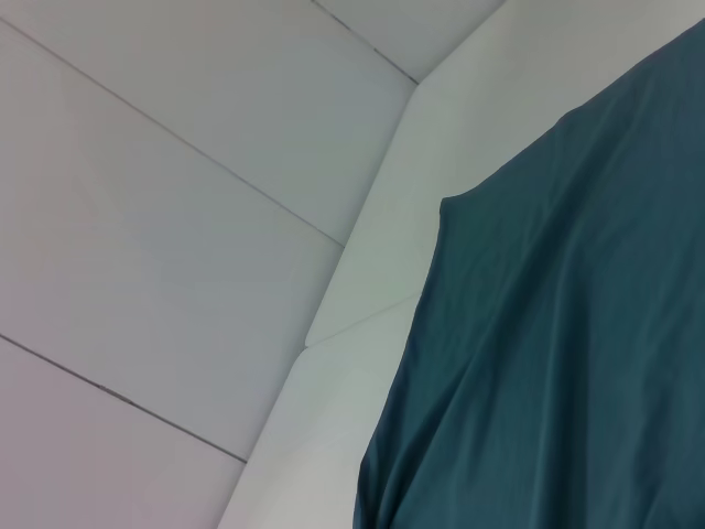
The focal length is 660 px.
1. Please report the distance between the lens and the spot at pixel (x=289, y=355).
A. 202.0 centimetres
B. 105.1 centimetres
B.
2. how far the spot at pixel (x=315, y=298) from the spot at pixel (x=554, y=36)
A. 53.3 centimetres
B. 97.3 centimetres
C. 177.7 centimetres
A.
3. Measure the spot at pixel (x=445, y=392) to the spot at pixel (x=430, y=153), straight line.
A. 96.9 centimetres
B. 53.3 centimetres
B.
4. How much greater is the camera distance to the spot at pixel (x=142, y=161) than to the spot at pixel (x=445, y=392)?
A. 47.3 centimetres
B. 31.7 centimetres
A.
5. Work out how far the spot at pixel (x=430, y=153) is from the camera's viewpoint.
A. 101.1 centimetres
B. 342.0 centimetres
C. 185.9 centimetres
A.
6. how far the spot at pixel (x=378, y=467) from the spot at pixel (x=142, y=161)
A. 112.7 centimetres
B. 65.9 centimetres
B.
